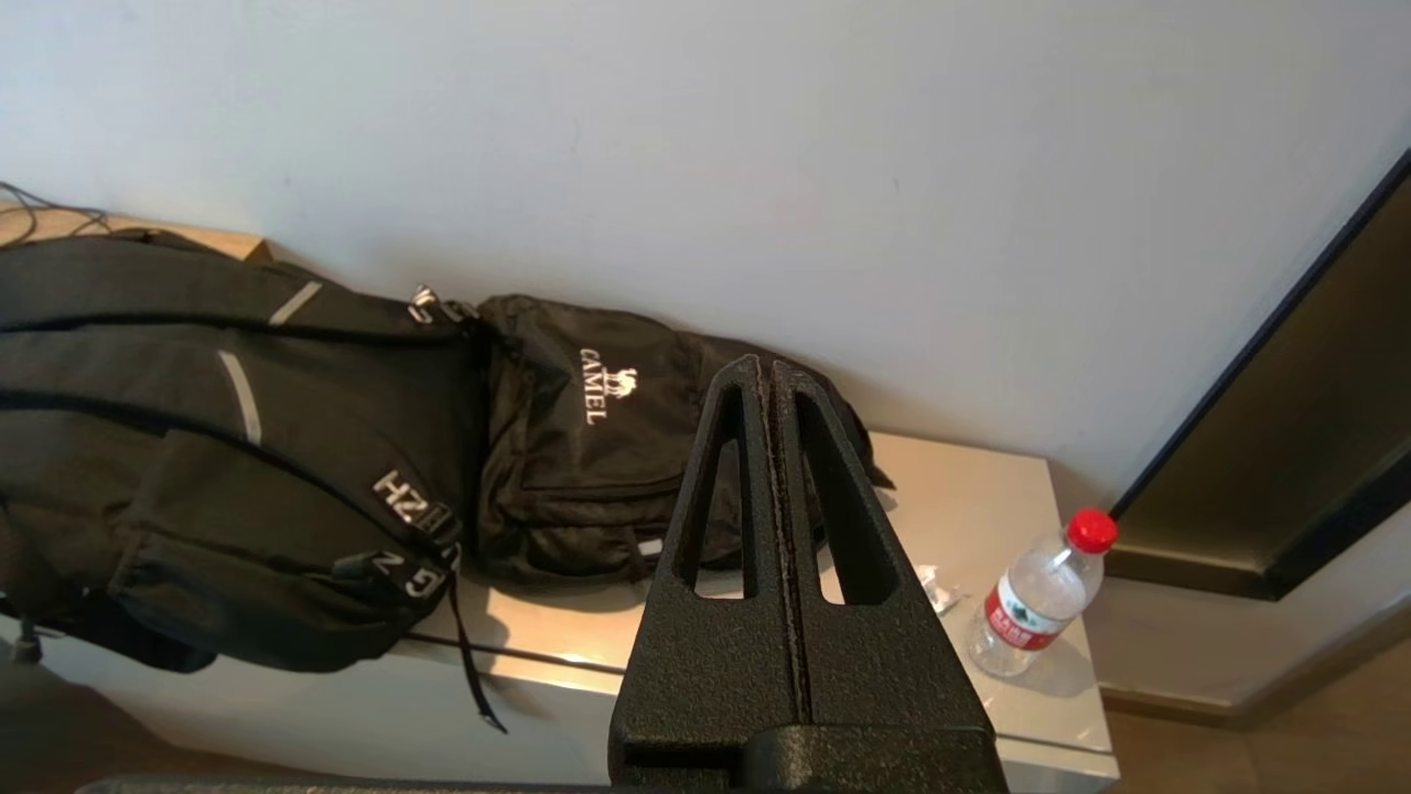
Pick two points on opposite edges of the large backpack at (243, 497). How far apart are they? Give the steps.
Physical size ≈ 30.9 cm
Edge pixels: (243, 265), (243, 658)
Size in the image = 658 - 265 = 393 px
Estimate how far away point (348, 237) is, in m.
0.74
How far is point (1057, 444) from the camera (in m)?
0.82
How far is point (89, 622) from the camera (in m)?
0.48
